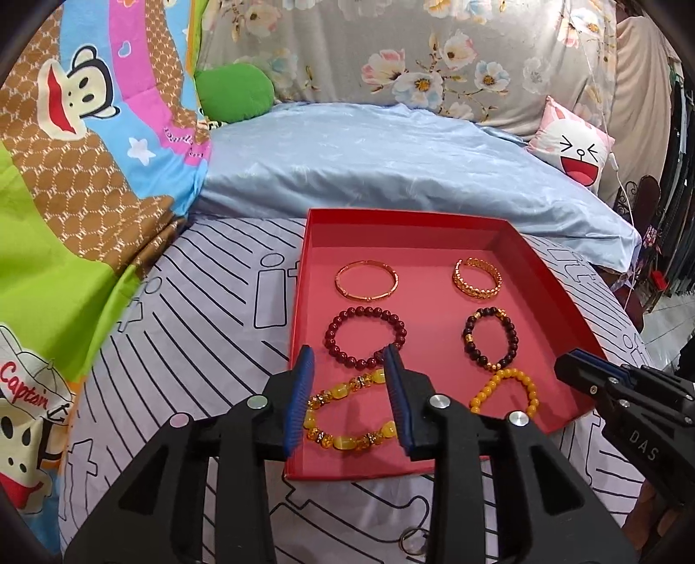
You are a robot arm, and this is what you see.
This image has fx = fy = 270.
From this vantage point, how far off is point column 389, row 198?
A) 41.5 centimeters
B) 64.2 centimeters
A) 41.5 centimeters
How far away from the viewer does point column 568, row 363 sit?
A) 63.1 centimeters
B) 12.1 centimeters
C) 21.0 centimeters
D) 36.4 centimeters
B) 12.1 centimeters
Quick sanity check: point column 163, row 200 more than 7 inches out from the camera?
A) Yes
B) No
A) Yes
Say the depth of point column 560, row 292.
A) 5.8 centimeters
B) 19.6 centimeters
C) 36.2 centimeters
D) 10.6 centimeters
B) 19.6 centimeters
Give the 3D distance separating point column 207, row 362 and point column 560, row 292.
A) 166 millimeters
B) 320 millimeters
B) 320 millimeters
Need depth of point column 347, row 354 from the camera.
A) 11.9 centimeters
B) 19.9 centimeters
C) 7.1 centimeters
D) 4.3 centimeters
B) 19.9 centimeters
